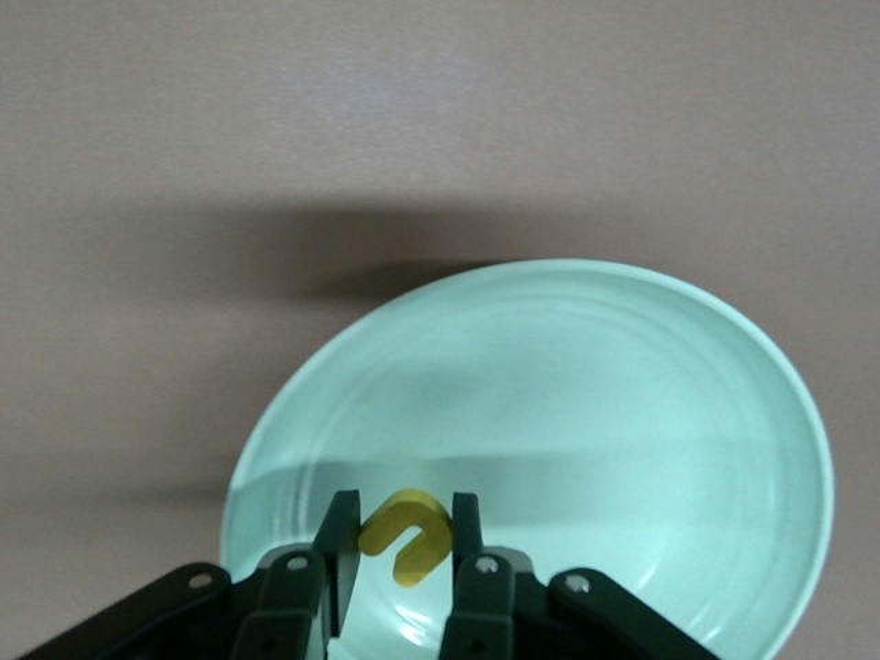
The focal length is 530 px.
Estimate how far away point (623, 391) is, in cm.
17.9
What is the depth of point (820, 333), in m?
0.18
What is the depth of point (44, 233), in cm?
15.7
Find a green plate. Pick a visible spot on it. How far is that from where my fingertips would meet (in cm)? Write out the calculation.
Where the fingertips would meet: at (408, 525), depth ~ 16.4 cm
Green plate: at (637, 439), depth ~ 18.4 cm
Forward = object depth - fingertip depth = 18.4 - 16.4 = 2.0 cm
Right of the fingertips ~ 7.8 cm
Down from the fingertips ~ -2.3 cm
Distance = sqrt(forward**2 + right**2 + down**2) = sqrt(2.0**2 + 7.8**2 + (-2.3)**2) = 8.4 cm
